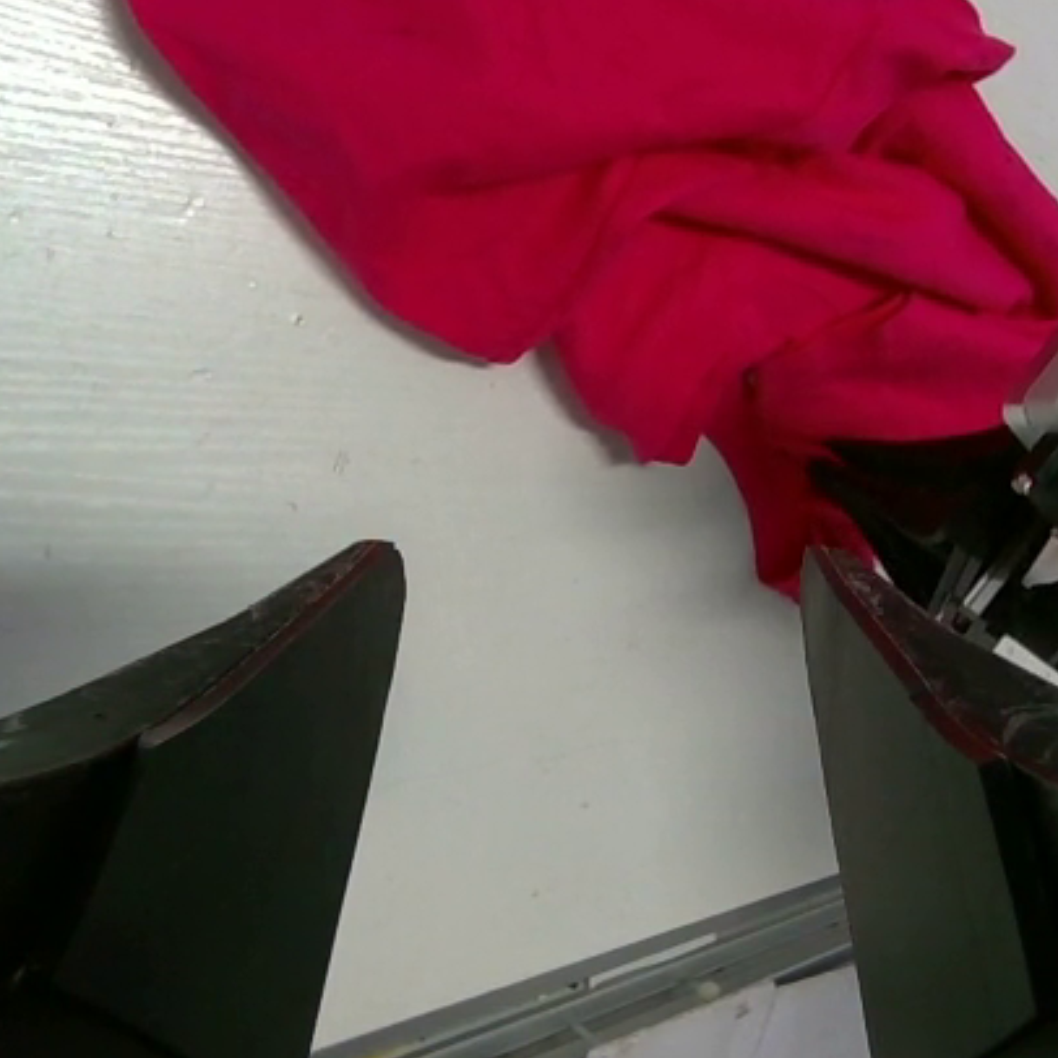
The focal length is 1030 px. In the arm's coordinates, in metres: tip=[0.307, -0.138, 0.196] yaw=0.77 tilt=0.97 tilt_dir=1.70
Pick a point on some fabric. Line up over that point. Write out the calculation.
Fabric: at (616, 105)
Going straight down, the gripper lands at: (194, 437)
Gap right in the image ≈ 0.104 m
Gap up in the image ≈ 0.093 m
Image right, in the arm's axes = (cos(yaw), sin(yaw)) = (cos(0.77), sin(0.77)) = (0.718, 0.696)
Image up, in the arm's axes = (-sin(yaw), cos(yaw)) = (-0.696, 0.718)
Move = gap right × image right + gap up × image up = 0.104 × (0.718, 0.696) + 0.093 × (-0.696, 0.718) = (0.010, 0.139) m
Goal = tip + move = (0.307, -0.138) + (0.010, 0.139) = (0.317, 0.001) m
Length of the move = √(0.010² + 0.139²) = 0.139 m
Lined up before moving (within 0.02 m)? 0.139 ≥ 0.02, so no
